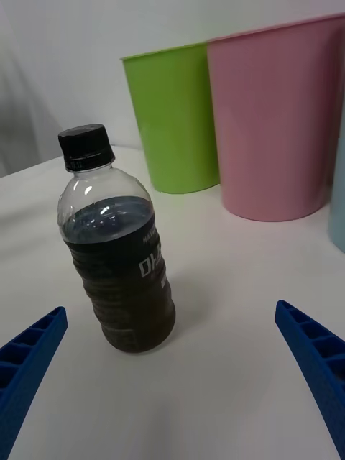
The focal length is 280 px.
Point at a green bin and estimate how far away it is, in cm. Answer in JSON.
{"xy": [176, 118], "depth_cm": 44.4}
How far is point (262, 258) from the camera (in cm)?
32.7
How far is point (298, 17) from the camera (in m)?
0.38
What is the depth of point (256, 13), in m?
0.41
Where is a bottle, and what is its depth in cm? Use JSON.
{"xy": [119, 248], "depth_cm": 18.4}
